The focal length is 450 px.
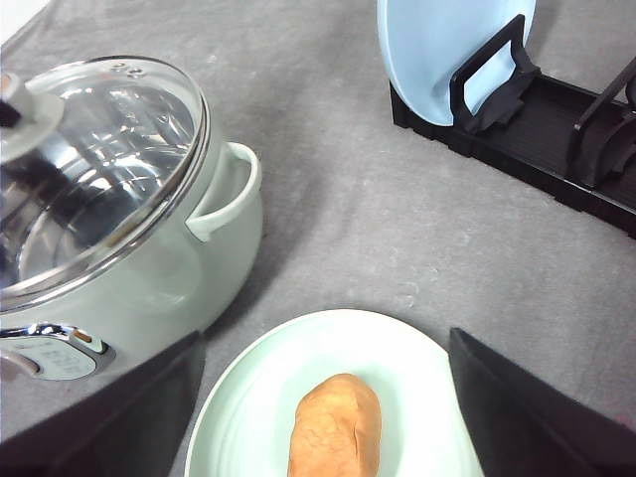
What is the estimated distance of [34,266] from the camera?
1.312 ft

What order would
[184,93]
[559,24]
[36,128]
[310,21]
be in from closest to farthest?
[36,128] < [184,93] < [559,24] < [310,21]

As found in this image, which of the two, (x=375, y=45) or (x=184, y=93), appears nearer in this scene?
(x=184, y=93)

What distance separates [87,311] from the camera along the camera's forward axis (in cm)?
27.9

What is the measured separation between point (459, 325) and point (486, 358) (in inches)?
9.70

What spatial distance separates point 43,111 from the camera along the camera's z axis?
0.293 meters

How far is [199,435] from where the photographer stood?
30.8 centimetres

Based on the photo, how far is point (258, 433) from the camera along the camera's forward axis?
0.323 meters

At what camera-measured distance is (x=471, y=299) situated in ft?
1.152

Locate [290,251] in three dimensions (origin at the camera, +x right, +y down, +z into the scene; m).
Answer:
(-0.033, 0.013, 0.410)

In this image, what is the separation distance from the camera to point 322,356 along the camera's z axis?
1.124 feet

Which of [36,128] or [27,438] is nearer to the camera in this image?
[27,438]

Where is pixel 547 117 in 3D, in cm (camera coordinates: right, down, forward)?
(20.8, -11.3, 42.7)

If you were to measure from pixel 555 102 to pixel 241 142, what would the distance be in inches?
12.76

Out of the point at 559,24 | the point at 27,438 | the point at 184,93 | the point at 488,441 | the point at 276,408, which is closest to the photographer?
the point at 27,438

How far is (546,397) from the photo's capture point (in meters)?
0.088

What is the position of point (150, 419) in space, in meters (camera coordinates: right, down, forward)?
(-0.036, 0.037, 0.092)

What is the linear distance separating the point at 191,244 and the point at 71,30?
2.151ft

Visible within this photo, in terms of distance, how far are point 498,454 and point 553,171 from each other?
1.073ft

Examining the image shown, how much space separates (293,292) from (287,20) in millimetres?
428

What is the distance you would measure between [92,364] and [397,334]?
211mm

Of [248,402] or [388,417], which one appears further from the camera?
[248,402]

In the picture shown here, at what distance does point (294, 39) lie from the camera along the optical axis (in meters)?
0.601
